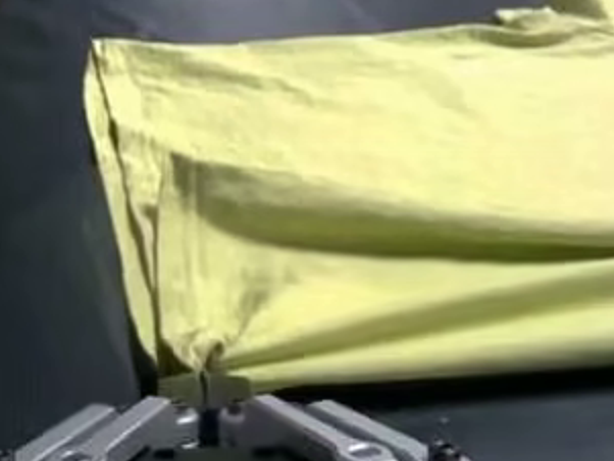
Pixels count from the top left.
pixel 327,215 camera range	0.304 meters
pixel 419,90 distance from pixel 278,131	0.107 meters
which farther pixel 537,192 vs pixel 302,90	pixel 302,90
pixel 278,131 farther than pixel 500,304 by	0.102 meters
pixel 545,364 depth (from camera)	0.286 meters
sensor-to-pixel 419,90 distance	0.449 meters
Euclidean distance pixel 545,364 to pixel 537,192	0.107 meters
